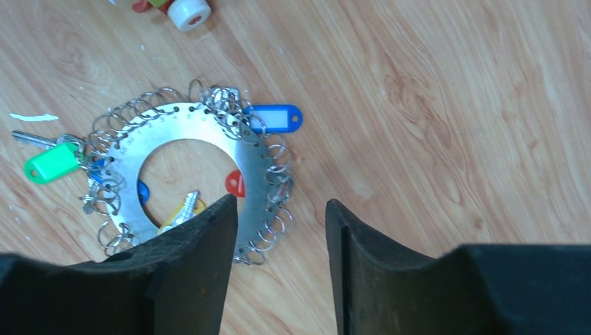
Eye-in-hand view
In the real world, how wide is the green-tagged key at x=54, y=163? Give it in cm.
It's about 2.3 centimeters across.
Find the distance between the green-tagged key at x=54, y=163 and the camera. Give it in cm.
The depth is 23.2 centimeters.
